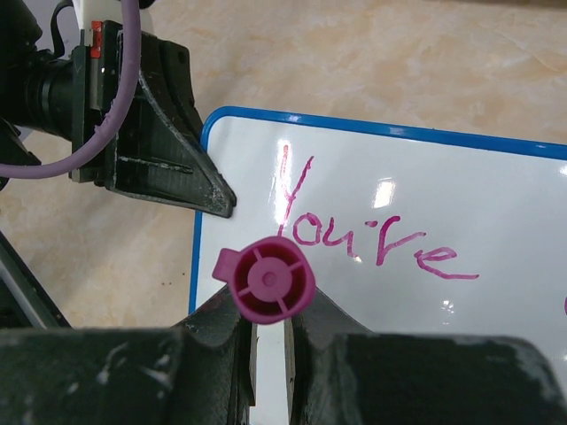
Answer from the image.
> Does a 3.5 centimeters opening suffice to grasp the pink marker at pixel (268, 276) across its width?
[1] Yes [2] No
1
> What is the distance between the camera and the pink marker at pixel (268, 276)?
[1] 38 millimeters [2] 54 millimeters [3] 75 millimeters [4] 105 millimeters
3
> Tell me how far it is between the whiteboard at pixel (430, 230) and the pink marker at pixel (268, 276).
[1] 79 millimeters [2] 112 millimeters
2
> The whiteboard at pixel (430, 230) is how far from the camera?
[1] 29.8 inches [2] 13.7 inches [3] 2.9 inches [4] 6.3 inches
4
